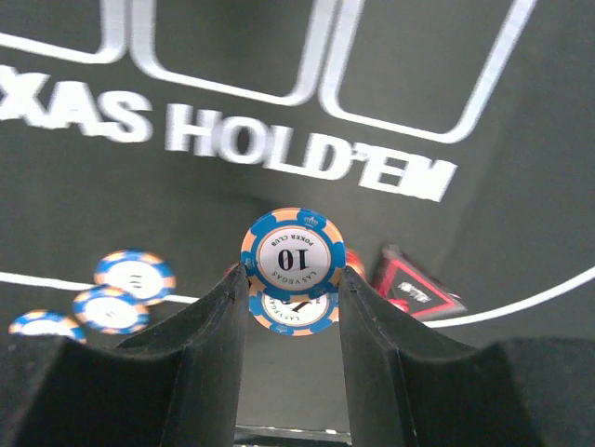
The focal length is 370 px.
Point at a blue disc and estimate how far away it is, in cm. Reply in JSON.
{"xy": [42, 321], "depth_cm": 21.8}
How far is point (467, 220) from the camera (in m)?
0.202
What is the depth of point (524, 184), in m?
0.193
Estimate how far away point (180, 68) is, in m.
0.152
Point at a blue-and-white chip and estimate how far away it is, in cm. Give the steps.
Position in the image: (294, 250)
Edges: (241, 255), (346, 255)
Apparent size = 346 − 241 = 105 px
Physical size ≈ 4.0 cm
Depth = focal length × physical size / apparent size = 370 × 4.0 / 105 = 14.1 cm
